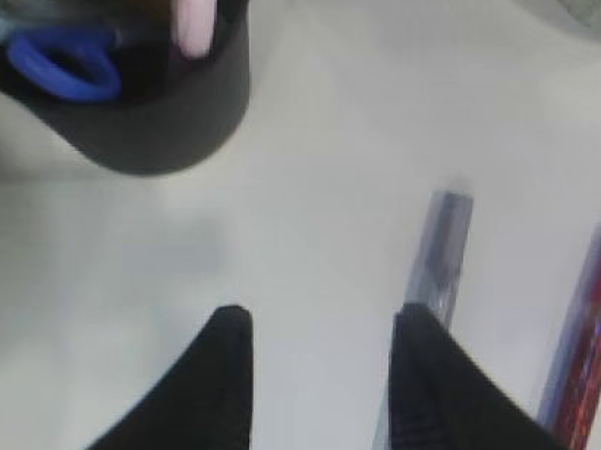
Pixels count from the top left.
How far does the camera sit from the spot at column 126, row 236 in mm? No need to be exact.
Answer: Approximately 282 millimetres.
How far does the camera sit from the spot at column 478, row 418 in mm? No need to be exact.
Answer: Approximately 86 millimetres.
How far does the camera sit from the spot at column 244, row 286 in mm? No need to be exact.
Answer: Approximately 283 millimetres.
